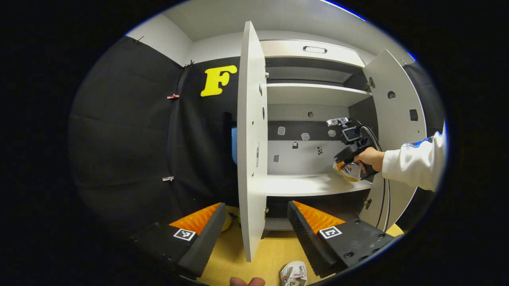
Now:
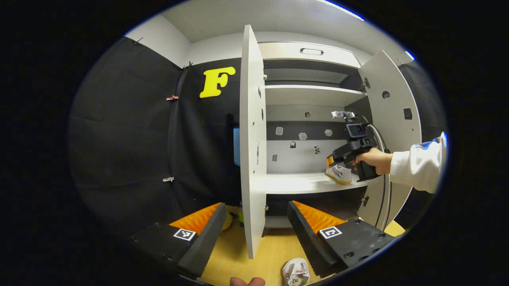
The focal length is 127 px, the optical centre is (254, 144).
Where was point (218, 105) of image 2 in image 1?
[218, 104]
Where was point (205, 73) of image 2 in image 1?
[206, 71]
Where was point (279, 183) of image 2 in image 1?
[280, 185]
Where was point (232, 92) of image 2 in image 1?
[233, 91]
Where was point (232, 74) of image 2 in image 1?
[234, 72]
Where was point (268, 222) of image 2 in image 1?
[268, 224]
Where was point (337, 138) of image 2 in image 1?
[340, 139]
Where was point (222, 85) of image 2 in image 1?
[224, 83]
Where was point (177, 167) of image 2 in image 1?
[177, 167]
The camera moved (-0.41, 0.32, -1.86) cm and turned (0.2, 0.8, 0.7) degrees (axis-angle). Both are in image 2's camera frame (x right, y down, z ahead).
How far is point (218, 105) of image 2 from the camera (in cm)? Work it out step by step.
Match in image 1: (218, 104)
Lens distortion: too large to triangulate
Depth ≈ 89.0 cm
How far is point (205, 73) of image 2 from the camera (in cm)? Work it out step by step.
Match in image 1: (206, 71)
Lens distortion: too large to triangulate
Depth ≈ 89.2 cm
